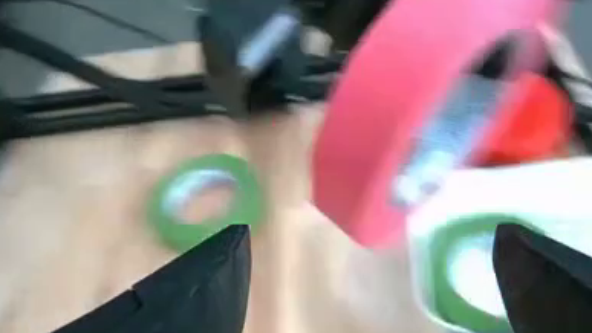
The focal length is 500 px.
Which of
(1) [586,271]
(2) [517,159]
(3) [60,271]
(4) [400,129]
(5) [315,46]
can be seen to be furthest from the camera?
(5) [315,46]

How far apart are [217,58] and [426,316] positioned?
1.102 ft

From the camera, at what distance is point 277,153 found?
1.996ft

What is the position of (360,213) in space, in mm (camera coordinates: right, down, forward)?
(21, 15, 158)

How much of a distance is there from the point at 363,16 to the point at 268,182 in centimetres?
39.9

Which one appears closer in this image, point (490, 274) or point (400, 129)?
point (400, 129)

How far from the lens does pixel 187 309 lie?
0.233ft

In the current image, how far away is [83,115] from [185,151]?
18.8cm

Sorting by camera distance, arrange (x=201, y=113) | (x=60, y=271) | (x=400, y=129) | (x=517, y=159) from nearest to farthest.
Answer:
(x=400, y=129) < (x=517, y=159) < (x=60, y=271) < (x=201, y=113)

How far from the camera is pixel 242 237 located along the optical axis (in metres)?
0.10

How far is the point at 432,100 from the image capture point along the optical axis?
0.13 metres

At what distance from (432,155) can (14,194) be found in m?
0.61

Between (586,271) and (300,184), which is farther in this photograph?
(300,184)

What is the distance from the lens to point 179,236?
52.2 cm

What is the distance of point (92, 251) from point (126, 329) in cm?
54.2

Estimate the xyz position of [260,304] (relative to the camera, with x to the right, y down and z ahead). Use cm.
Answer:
(-3.2, 13.0, 47.3)

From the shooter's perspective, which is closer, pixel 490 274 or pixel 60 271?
pixel 490 274

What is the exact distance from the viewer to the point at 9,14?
63.8 cm

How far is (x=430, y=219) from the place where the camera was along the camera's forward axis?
1.327 ft

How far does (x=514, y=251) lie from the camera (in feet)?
0.31

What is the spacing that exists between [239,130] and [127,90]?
0.520 ft

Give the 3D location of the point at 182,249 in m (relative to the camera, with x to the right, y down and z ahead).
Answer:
(-0.117, 0.086, 0.526)

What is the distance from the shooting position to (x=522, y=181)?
41.4cm
